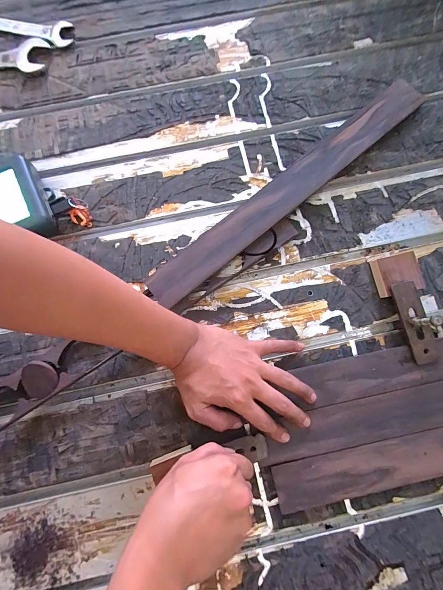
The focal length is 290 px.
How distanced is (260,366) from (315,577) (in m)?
0.238

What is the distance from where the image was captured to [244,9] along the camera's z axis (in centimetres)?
45.1

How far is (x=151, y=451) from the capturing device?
0.343m

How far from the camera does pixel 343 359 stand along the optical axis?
0.355 m

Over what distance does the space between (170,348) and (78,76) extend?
430 millimetres

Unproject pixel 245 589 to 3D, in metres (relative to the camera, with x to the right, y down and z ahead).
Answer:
(0.026, 0.321, 0.319)

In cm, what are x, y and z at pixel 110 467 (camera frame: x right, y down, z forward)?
(-12.8, 20.0, 33.9)

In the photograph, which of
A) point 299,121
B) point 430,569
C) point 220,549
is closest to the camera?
point 220,549

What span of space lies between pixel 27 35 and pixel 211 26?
0.278 metres

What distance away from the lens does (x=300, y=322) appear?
0.370 metres

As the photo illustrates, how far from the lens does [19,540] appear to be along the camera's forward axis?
12.95 inches

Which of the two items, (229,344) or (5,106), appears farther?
(5,106)

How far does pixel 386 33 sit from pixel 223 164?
1.087ft

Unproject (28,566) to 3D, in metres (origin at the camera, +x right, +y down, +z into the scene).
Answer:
(-0.214, 0.300, 0.324)

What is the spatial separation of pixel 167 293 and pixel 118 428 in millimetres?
170

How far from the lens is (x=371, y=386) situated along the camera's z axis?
13.61 inches

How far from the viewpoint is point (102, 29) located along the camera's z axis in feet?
1.455

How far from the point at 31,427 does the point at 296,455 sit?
1.023ft

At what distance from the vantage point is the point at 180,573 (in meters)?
0.221

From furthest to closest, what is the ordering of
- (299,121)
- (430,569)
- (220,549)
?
(299,121), (430,569), (220,549)

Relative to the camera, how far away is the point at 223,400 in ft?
1.003

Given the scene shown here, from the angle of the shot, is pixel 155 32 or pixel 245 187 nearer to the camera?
pixel 245 187

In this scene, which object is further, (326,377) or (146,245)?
(146,245)
